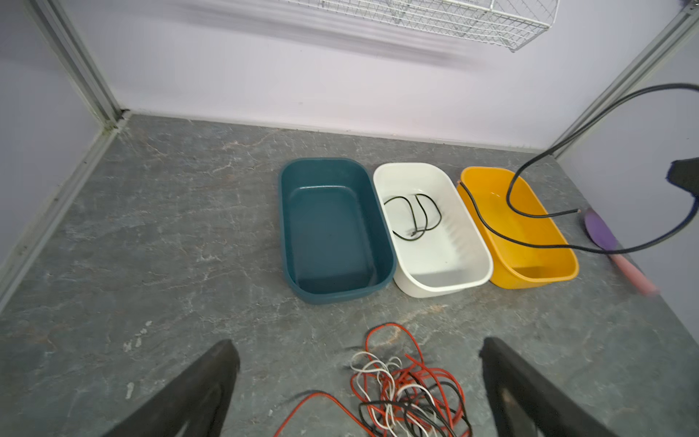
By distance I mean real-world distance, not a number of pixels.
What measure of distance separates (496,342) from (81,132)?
0.72m

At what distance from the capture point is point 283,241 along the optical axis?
0.34 meters

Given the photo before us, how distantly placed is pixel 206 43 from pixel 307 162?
0.973 ft

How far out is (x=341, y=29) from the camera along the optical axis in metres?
0.48

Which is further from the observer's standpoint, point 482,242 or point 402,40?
point 402,40

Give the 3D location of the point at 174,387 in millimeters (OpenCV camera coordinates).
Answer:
(-50, 45, 68)

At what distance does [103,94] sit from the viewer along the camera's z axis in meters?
0.50

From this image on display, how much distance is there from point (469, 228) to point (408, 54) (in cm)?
36.9

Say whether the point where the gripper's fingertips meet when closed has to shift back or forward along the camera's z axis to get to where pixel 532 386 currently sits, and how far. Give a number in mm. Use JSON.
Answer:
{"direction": "back", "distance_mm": 25}

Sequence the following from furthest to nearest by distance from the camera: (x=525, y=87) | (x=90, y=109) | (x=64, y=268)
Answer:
(x=525, y=87), (x=90, y=109), (x=64, y=268)

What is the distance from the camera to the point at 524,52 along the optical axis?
0.56 meters

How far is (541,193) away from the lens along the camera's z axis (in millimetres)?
633

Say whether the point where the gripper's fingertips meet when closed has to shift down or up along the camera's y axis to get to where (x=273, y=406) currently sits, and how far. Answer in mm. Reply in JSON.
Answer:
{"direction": "down", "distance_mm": 165}

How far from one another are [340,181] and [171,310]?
0.33 metres

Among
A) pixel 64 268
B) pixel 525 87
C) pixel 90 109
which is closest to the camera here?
pixel 64 268

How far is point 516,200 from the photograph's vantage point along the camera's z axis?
551 millimetres

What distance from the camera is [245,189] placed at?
464 mm

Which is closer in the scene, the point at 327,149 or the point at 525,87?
the point at 327,149

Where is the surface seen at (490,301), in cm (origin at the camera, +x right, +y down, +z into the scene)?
(23.9, 14.2, 43.0)

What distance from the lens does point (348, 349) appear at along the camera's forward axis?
347mm

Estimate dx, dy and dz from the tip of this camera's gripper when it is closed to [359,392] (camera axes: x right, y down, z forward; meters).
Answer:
(0.007, 0.165, 0.227)

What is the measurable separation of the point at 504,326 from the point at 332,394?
296 mm

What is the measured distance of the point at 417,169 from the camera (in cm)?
50.6

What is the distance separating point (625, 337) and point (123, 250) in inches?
33.55

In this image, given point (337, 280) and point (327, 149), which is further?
point (327, 149)

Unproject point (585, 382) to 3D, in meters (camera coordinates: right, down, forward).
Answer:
(0.362, 0.245, 0.383)

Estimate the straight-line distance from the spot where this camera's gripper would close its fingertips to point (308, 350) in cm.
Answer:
27.8
